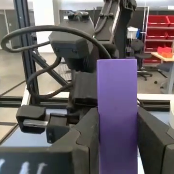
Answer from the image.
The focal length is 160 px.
distance between point [48, 12] and the purple bar at [116, 108]:
498.1 cm.
the purple bar at [116, 108] z distance from camera:
9.0 cm.
depth reading for point [48, 12]:
446.9 cm.
lens-to-point [35, 143] distance:
45.3 cm.
line length point [41, 21] to point [10, 19]:
83.4 cm.
Distance (point [84, 87], point [81, 108]):
3.0 cm.
sensor-to-point [10, 19] distance:
451.5 cm.
lens-to-point [81, 108] distance:
22.5 cm.
